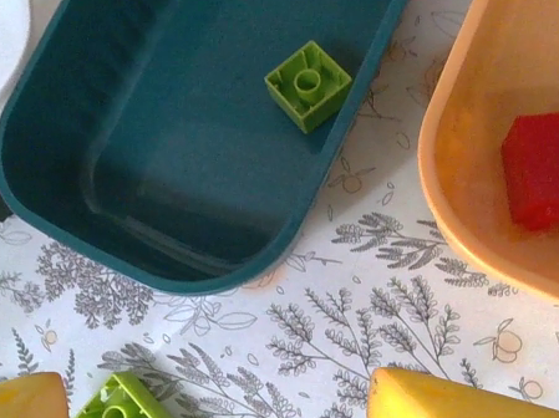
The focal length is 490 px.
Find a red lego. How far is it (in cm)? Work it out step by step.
Location: (552, 153)
Edge pixels: (553, 113), (556, 223)
Apparent span = √((556 − 553)² + (223 − 113)²) = 110 px
Real span ≈ 4.5 cm
Distance from the camera = focal length × real span ÷ apparent span = 490 × 4.5 ÷ 110 = 20.0 cm
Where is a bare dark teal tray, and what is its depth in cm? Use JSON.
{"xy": [148, 151], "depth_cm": 28.6}
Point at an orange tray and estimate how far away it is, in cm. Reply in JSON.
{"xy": [527, 55], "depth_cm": 23.3}
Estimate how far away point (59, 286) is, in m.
0.286
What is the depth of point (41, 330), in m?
0.282
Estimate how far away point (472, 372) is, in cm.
21.1
